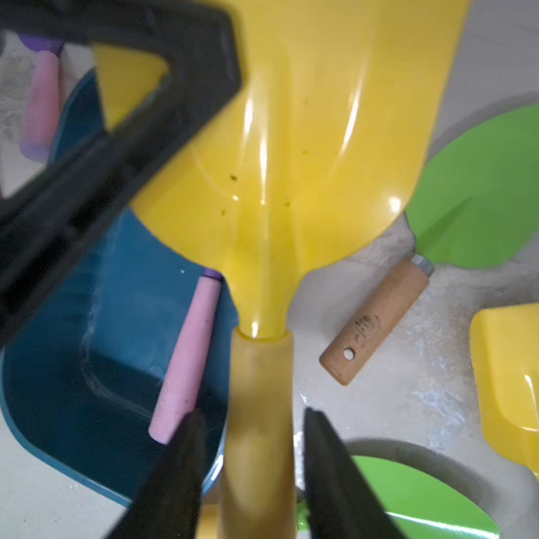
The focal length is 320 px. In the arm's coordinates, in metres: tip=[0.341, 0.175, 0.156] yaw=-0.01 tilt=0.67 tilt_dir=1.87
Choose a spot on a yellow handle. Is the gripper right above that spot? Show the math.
Yellow handle: pixel (258, 486)
Where the gripper would land: (252, 433)
Error right in the picture ~ 0.006 m
Error up in the picture ~ -0.005 m
Picture right, in the arm's axes = (cos(yaw), sin(yaw)) = (cos(-0.01), sin(-0.01)) = (1.000, -0.010)
Picture up, in the arm's axes = (-sin(yaw), cos(yaw)) = (0.010, 1.000)
Move = error right * picture right + error up * picture up = 0.006 * (1.000, -0.010) + (-0.005) * (0.010, 1.000) = (0.006, -0.005) m
New position = tip + move = (0.341, 0.175) + (0.006, -0.005) = (0.347, 0.170) m
Length of the move = sqrt(0.006**2 + (-0.005)**2) = 0.008 m
Lined up (within 0.02 m)? 0.008 < 0.02, so yes
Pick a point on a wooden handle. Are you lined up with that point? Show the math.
Wooden handle: pixel (405, 282)
Where the gripper would land: (252, 433)
Error right in the picture ~ 0.068 m
Error up in the picture ~ 0.051 m
Picture right, in the arm's axes = (cos(yaw), sin(yaw)) = (cos(-0.01), sin(-0.01)) = (1.000, -0.010)
Picture up, in the arm's axes = (-sin(yaw), cos(yaw)) = (0.010, 1.000)
Move = error right * picture right + error up * picture up = 0.068 * (1.000, -0.010) + 0.051 * (0.010, 1.000) = (0.069, 0.050) m
New position = tip + move = (0.341, 0.175) + (0.069, 0.050) = (0.410, 0.225) m
Length of the move = sqrt(0.069**2 + 0.050**2) = 0.085 m
Lined up (within 0.02 m)? 0.085 >= 0.02, so no
